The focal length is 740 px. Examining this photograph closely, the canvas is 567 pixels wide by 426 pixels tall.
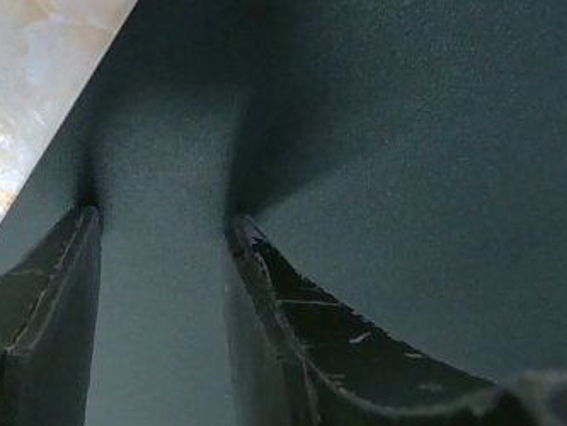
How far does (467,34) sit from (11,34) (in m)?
0.08

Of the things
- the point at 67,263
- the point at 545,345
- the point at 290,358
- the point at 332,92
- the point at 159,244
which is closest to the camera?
the point at 290,358

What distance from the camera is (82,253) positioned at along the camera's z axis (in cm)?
11.7

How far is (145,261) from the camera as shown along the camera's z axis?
0.16 meters

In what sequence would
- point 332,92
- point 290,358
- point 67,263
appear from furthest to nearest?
point 332,92 → point 67,263 → point 290,358

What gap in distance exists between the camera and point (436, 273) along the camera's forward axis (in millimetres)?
168

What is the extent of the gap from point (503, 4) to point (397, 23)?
0.02 meters

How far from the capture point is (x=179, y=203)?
14.8 cm

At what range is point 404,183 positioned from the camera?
15.0 centimetres

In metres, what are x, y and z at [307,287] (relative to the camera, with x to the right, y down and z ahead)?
(0.003, 0.010, 0.106)

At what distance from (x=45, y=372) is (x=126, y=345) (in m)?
0.10

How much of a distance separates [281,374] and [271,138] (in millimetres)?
68

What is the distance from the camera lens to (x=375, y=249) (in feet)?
0.53

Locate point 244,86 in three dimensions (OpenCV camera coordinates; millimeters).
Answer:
(-7, -23, 131)

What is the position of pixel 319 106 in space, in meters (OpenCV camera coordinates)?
(0.006, -0.019, 0.135)

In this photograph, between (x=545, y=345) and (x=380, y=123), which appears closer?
(x=380, y=123)

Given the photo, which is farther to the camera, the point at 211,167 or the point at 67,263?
the point at 211,167

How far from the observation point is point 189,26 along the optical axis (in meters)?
0.12

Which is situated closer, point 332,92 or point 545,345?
point 332,92

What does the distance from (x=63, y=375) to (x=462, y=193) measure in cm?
8.8

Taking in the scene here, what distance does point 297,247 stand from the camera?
0.16 meters

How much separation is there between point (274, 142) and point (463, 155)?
3.6 centimetres

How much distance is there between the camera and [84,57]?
0.12 meters
